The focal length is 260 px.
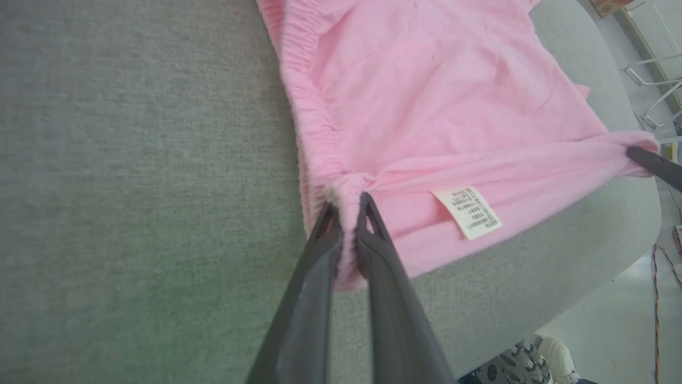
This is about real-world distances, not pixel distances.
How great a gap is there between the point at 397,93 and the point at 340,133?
5.0cm

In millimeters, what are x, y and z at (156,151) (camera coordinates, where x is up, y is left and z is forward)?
(12, 70, 101)

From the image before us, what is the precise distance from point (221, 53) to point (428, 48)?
137 millimetres

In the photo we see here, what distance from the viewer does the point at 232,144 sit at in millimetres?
113

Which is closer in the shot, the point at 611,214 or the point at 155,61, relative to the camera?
the point at 155,61

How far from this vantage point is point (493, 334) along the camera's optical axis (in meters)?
0.16

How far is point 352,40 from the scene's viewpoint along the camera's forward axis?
158 millimetres

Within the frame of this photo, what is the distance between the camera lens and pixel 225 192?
0.11 metres

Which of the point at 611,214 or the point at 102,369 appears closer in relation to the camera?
the point at 102,369

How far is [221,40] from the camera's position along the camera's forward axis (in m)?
0.12

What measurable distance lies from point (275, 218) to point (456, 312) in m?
0.12

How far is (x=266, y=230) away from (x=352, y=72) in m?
0.10

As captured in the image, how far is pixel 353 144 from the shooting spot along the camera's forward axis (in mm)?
145

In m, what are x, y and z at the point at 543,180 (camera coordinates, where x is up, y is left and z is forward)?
(0.002, -0.162, 0.201)

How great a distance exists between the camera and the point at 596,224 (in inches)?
9.85

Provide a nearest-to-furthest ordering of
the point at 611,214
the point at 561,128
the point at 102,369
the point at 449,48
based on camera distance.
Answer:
the point at 102,369
the point at 449,48
the point at 561,128
the point at 611,214

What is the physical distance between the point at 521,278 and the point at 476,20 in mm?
208

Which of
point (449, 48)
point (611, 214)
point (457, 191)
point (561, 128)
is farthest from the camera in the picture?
point (611, 214)

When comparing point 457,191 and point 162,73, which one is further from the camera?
point 457,191

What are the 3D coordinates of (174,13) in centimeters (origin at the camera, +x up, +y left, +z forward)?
(7.3, 7.1, 11.1)

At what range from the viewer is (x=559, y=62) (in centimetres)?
28.6

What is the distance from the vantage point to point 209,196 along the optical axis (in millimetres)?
107

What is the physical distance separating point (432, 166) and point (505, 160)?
0.211 ft
